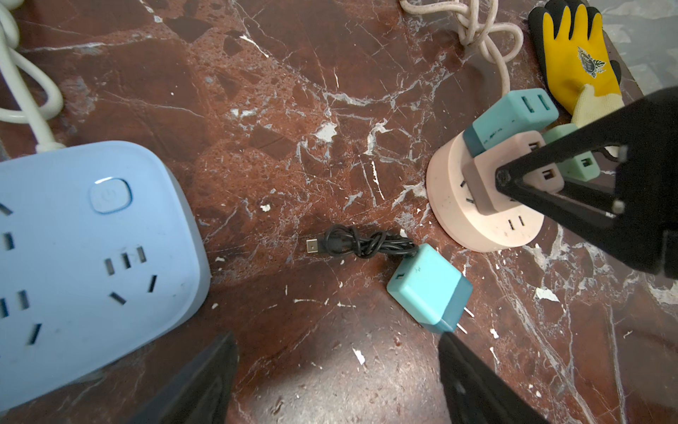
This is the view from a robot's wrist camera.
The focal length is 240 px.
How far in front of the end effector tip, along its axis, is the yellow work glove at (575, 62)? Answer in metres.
0.277 metres.
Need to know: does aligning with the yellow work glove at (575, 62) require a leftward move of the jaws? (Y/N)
N.
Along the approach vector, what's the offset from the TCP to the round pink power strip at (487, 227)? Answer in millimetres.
95 millimetres.
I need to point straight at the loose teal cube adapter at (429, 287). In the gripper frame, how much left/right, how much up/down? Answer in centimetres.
6.2 centimetres right, 2.5 centimetres down.
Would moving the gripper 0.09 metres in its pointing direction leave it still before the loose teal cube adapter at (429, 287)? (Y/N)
N.
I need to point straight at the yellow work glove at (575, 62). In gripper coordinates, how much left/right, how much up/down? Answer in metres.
0.296 metres right, 0.109 metres up.
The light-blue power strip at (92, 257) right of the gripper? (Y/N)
N.
